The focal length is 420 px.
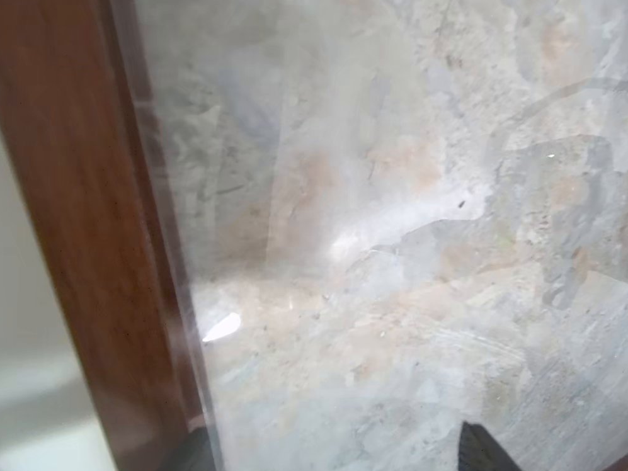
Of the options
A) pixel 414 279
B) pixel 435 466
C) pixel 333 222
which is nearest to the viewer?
pixel 333 222

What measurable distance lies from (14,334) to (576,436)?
0.256 m

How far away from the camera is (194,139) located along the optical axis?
3.39 inches

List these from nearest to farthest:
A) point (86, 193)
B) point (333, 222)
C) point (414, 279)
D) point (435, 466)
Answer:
point (86, 193) < point (333, 222) < point (414, 279) < point (435, 466)

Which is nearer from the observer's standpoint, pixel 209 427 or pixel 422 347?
pixel 209 427

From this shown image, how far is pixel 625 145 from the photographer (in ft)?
0.475

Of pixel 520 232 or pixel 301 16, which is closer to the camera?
pixel 301 16

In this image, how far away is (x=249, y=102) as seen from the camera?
0.088 meters

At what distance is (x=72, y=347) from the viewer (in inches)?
3.64

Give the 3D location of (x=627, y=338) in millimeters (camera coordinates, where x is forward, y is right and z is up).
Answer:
(206, 157, -48)

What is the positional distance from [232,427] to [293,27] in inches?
3.87

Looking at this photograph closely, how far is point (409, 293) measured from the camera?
0.427 ft

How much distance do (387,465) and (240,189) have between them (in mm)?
119

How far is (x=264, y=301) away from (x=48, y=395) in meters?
0.049

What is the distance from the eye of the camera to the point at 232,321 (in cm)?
10.8

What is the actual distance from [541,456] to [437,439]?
87 millimetres

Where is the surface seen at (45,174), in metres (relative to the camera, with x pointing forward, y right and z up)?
(0.073, -0.045, 0.010)

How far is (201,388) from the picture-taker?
11.3cm

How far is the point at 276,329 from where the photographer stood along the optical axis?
0.115 meters

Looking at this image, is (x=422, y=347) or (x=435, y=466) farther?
(x=435, y=466)

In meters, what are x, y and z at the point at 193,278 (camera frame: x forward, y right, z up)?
(0.099, -0.027, -0.009)

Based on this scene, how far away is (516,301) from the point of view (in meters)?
0.155

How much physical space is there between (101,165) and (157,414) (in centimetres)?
5.6
